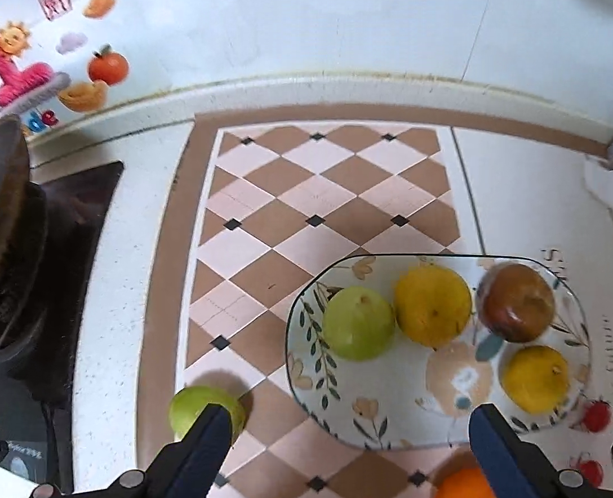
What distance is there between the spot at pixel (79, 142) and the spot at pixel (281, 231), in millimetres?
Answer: 383mm
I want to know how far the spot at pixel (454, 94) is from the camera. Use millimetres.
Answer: 391mm
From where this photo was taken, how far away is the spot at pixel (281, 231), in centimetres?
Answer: 33.9cm
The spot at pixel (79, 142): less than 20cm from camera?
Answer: No
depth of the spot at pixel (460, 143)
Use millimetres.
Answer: 385mm
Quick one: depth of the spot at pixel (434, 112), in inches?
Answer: 16.2in
